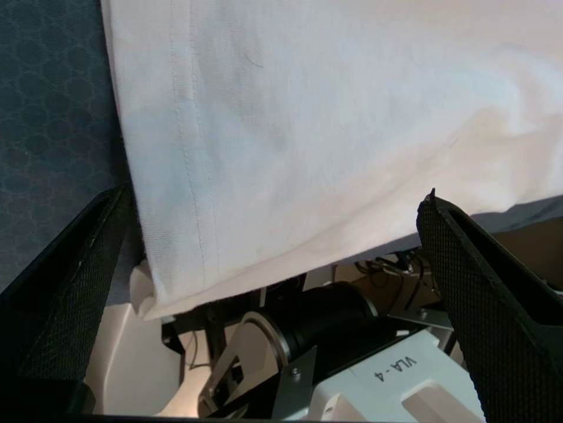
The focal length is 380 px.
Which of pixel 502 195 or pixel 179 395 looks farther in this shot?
pixel 179 395

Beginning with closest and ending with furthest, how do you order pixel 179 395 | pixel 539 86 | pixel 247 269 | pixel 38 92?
pixel 38 92
pixel 247 269
pixel 539 86
pixel 179 395

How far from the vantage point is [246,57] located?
5.28 inches

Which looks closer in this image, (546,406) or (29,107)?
(546,406)

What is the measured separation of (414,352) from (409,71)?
38.0 centimetres

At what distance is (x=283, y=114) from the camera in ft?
0.471

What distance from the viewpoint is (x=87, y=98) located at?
0.122 metres

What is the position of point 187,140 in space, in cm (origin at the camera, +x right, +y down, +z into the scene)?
(-3.3, -2.5, 13.1)

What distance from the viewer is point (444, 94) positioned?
0.608ft

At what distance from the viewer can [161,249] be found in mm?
130

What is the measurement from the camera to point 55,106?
0.117 m

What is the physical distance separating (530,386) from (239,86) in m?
0.116

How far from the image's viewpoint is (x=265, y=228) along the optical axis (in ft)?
0.493

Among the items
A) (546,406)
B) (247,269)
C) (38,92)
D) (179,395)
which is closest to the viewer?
(546,406)

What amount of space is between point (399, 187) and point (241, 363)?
0.443m

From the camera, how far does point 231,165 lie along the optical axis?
0.137 meters

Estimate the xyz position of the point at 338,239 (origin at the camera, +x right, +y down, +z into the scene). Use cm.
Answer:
(3.0, 1.6, 21.2)

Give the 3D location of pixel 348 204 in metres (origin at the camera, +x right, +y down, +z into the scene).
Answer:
(0.029, -0.003, 0.175)

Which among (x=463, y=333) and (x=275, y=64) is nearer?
(x=463, y=333)

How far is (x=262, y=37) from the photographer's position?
0.445 feet

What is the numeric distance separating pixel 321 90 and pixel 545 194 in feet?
0.877

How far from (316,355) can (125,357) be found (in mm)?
324

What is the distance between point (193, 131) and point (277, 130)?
1.23 inches
